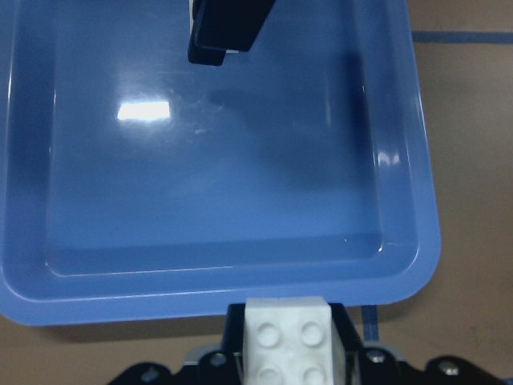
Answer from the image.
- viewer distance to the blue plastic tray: 24.8 cm.
